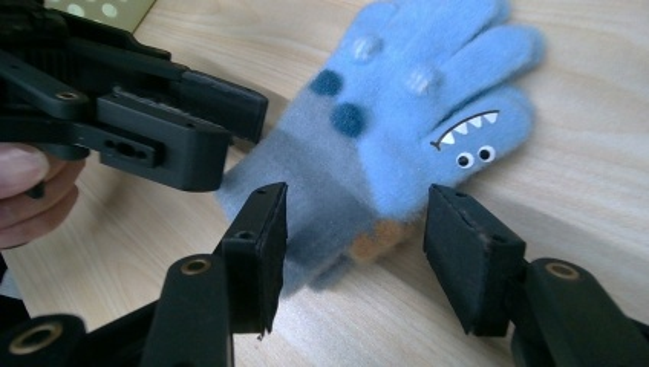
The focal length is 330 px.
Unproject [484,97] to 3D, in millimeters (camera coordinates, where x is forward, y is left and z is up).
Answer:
(122, -59, 32)

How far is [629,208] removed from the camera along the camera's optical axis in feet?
0.329

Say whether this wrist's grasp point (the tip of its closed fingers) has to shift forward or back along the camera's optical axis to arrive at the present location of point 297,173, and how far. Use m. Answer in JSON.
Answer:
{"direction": "forward", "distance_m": 0.019}

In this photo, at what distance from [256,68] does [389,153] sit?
0.358ft

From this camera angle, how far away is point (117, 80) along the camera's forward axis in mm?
150

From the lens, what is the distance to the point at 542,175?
113 mm

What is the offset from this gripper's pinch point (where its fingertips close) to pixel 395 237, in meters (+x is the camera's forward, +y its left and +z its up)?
(0.006, -0.017, -0.013)

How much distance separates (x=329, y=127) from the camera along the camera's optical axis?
13.2cm

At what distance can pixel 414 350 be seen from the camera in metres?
0.114

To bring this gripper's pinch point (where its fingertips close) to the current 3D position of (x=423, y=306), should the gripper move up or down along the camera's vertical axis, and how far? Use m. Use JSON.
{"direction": "down", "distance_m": 0.037}

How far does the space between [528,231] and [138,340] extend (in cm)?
11.5

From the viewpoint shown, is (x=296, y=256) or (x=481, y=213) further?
(x=296, y=256)

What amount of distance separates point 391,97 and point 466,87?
0.028 metres

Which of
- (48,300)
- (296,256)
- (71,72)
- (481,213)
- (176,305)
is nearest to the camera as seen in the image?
(176,305)

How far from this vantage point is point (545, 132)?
117mm

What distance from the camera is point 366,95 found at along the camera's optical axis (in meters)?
0.134

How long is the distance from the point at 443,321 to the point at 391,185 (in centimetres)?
5.0

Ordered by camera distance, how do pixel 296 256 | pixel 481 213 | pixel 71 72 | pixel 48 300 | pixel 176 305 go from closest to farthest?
pixel 176 305 < pixel 481 213 < pixel 296 256 < pixel 71 72 < pixel 48 300

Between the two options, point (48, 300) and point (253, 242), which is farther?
point (48, 300)

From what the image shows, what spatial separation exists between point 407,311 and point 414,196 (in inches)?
1.62

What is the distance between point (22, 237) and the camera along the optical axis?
155 millimetres

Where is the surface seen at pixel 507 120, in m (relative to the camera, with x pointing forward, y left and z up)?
(0.116, -0.064, 0.022)

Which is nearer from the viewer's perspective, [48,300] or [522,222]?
[522,222]

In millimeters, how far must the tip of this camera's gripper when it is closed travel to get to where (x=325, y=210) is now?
15

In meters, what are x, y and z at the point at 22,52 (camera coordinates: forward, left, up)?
(0.129, 0.118, 0.051)

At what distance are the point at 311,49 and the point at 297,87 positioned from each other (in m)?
0.023

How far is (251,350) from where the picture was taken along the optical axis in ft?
0.461
